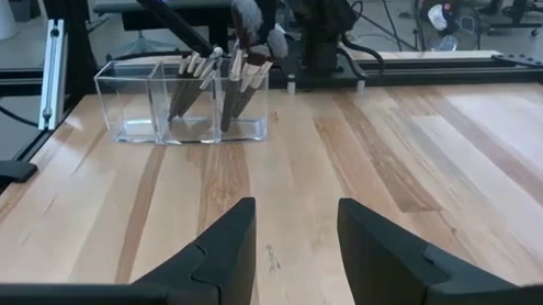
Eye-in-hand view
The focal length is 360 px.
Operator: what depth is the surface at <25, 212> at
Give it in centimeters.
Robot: 29.9 cm
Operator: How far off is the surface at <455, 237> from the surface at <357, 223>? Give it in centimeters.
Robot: 24.3 cm
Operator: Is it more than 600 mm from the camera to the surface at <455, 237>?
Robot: No
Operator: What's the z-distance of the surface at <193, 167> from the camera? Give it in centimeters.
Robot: 36.3 cm
